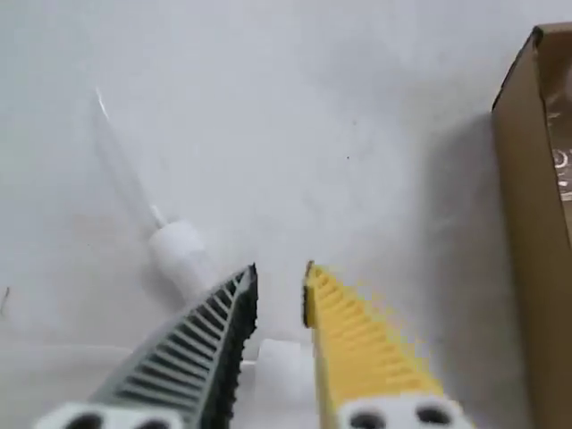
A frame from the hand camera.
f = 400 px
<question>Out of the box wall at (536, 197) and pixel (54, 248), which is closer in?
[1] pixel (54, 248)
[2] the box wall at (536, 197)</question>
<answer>2</answer>
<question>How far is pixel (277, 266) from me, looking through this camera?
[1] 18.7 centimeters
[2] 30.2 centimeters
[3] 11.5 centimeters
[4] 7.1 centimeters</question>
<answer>1</answer>
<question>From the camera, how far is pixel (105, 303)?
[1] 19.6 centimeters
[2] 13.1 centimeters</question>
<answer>1</answer>
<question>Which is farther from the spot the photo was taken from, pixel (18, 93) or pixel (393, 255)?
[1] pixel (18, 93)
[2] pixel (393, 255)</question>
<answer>1</answer>
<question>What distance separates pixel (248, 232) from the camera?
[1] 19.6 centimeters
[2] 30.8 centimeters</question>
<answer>1</answer>
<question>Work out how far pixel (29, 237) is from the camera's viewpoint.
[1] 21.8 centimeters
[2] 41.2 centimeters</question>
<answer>1</answer>
